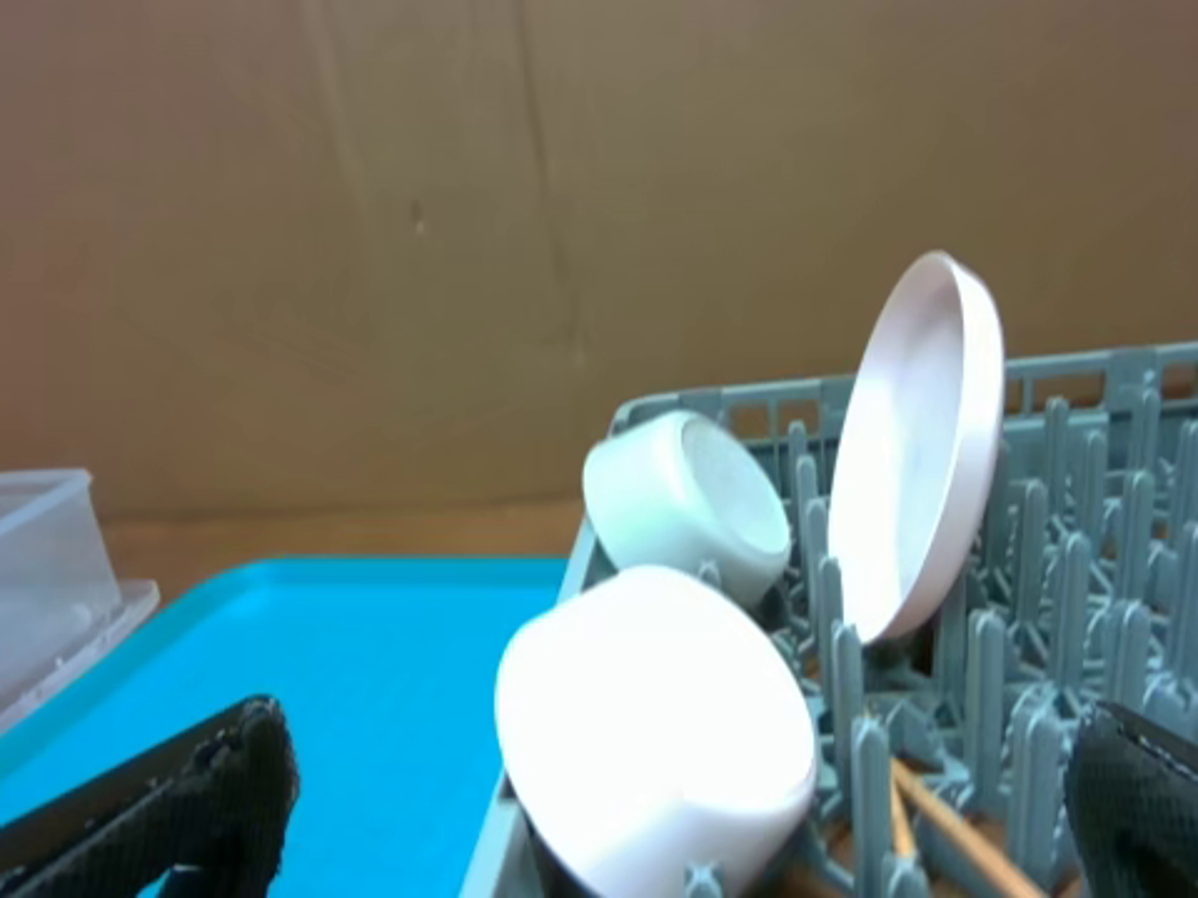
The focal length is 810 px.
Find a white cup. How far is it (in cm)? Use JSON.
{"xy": [680, 497], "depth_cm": 36.7}
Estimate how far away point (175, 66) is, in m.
0.570
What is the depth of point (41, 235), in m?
0.635
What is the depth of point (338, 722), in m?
0.427
